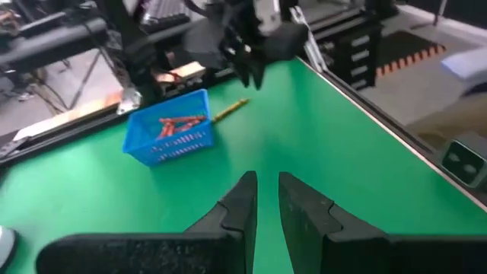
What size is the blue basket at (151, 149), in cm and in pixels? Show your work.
Real size: about 16.1 cm
Edge pixels: (123, 145), (209, 116)
Size in the image = sqrt((209 - 123)^2 + (145 - 116)^2) = 91 px
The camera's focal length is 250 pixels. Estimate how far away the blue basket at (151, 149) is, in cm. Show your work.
Distance from the camera = focal length * real size / size in the image = 250 * 16.1 / 91 = 44.2 cm
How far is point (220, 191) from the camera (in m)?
0.36
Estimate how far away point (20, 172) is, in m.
0.53
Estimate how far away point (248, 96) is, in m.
0.52
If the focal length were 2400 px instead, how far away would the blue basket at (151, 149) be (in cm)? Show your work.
Distance from the camera = focal length * real size / size in the image = 2400 * 16.1 / 91 = 424.6 cm
